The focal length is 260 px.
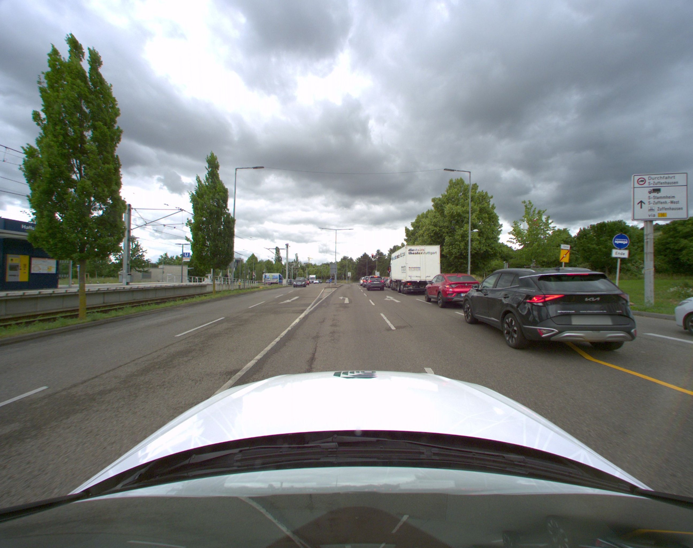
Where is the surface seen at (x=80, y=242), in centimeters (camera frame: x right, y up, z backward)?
(-911, 101, -871)

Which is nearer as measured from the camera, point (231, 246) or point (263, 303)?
point (263, 303)

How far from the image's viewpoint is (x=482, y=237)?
1056 inches

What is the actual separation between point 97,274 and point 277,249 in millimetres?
29238

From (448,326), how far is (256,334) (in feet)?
17.5

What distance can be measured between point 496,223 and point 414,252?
54.4ft

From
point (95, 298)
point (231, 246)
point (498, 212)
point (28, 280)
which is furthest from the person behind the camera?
point (498, 212)

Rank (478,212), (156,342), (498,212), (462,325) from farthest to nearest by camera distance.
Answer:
1. (498,212)
2. (478,212)
3. (462,325)
4. (156,342)

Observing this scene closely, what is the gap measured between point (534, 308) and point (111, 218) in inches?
520

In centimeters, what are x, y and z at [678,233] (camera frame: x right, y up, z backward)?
(5120, 600, -4059)

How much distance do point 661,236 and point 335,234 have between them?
5745 centimetres

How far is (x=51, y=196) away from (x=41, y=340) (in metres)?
5.12

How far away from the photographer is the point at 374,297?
59.9 ft

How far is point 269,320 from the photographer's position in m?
8.94

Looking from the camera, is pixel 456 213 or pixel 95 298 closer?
pixel 95 298

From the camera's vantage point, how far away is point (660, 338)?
18.6 feet

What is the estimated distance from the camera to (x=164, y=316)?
10.2 m

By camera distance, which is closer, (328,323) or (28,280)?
(328,323)

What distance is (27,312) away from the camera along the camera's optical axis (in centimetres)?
1243

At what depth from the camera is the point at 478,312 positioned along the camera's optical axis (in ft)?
23.4

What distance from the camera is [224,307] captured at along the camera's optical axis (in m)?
12.8

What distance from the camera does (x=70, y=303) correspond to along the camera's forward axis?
1444 cm

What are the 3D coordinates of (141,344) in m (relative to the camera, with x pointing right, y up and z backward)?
(-4.77, -1.62, -5.91)
